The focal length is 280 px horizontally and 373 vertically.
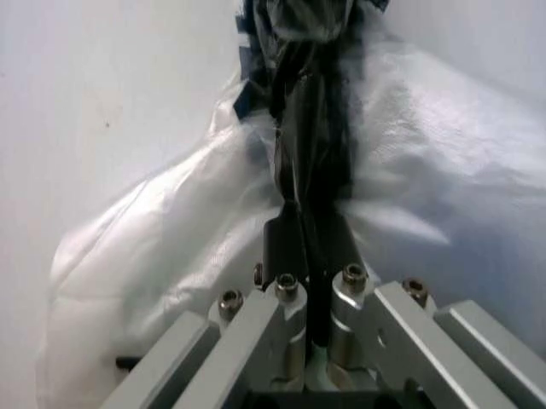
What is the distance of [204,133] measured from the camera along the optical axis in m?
0.16

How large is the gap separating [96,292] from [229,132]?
10.2 centimetres

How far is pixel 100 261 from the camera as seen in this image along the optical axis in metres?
0.16

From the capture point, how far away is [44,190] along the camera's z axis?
0.658ft

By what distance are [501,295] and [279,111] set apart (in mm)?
106

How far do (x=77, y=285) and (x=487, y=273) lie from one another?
20.5cm

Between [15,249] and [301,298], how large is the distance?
0.24 meters

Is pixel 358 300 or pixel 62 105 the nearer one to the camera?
pixel 358 300

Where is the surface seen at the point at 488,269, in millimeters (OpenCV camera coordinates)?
(86, 18, 108)

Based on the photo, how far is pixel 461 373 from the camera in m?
0.06

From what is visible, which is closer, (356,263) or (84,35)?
(356,263)

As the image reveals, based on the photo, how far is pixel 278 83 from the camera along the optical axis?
12.1 cm

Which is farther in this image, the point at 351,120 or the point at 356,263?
the point at 351,120

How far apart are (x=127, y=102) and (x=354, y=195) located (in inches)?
5.84

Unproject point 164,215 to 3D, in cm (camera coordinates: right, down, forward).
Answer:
(-5.6, 0.3, 14.6)

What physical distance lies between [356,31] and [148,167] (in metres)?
0.14

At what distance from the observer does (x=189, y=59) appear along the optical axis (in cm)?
16.6

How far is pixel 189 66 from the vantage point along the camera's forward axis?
0.546ft

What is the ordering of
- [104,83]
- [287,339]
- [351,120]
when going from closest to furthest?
[287,339] < [351,120] < [104,83]

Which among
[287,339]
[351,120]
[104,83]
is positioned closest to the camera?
[287,339]

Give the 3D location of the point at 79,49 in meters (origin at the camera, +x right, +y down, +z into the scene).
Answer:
(-0.127, -0.079, 0.183)

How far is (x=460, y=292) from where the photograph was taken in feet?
0.37

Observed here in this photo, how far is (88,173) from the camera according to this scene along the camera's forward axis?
190 mm
